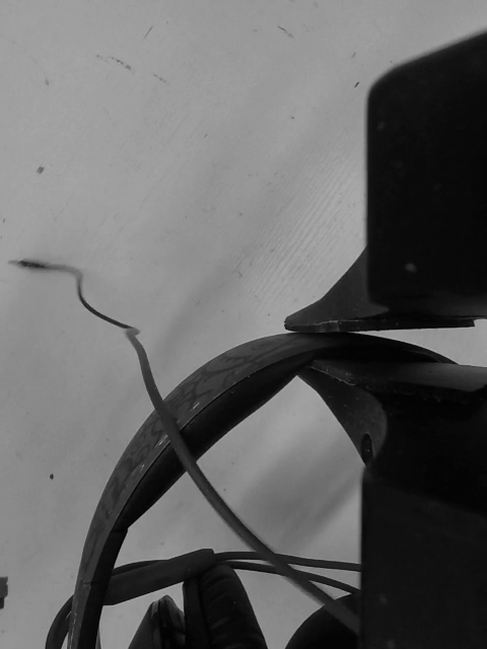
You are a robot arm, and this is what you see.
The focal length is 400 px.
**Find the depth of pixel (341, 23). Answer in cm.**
I'd say 29.1 centimetres.

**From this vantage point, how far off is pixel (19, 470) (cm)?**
Roughly 35.7 centimetres.

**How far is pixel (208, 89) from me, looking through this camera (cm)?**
31.1 centimetres or so.

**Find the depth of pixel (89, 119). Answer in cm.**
About 32.9 centimetres.

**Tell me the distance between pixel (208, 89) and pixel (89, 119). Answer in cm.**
Best guess: 10.4 centimetres.

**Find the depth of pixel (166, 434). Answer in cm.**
Depth: 10.5 centimetres.

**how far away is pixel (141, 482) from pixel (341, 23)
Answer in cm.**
Just about 33.8 centimetres.

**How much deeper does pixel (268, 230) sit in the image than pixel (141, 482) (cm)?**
Around 20.5 centimetres, I think.

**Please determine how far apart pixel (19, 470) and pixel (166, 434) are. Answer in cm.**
33.0 centimetres or so.

